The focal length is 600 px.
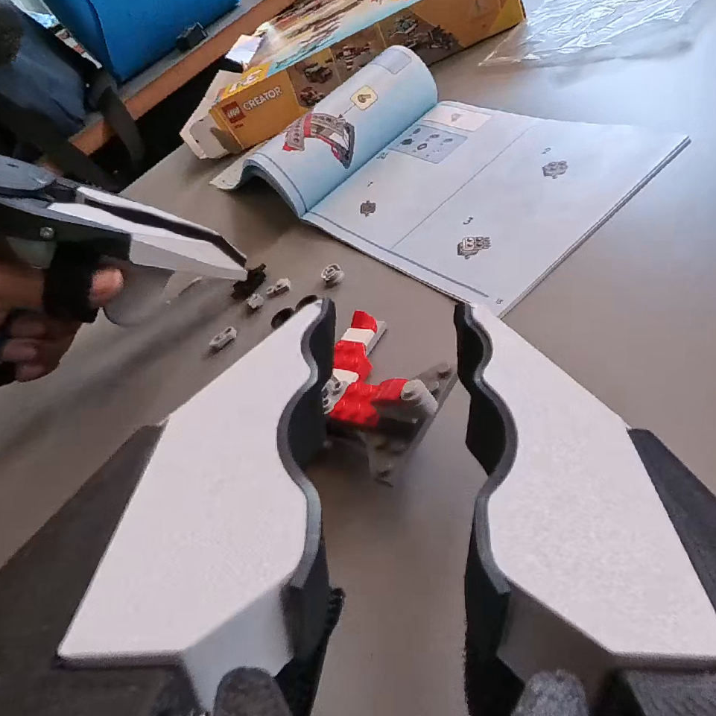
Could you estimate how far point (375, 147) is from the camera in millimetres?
400

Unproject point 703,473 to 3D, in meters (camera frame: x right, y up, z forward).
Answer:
(0.100, -0.033, 0.164)

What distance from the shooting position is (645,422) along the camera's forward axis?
18.4cm

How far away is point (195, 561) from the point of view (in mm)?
74

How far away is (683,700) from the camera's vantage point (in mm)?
58

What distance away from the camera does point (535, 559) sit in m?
0.07

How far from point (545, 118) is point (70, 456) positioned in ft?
1.07

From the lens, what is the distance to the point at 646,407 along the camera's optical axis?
0.19m

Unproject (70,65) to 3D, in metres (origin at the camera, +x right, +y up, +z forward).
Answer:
(-0.521, 0.535, 1.157)

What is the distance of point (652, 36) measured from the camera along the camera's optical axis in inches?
13.41

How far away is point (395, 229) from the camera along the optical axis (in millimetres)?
334

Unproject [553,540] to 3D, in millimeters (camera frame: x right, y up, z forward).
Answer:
(25, -24, 75)

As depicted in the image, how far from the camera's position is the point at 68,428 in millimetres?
367
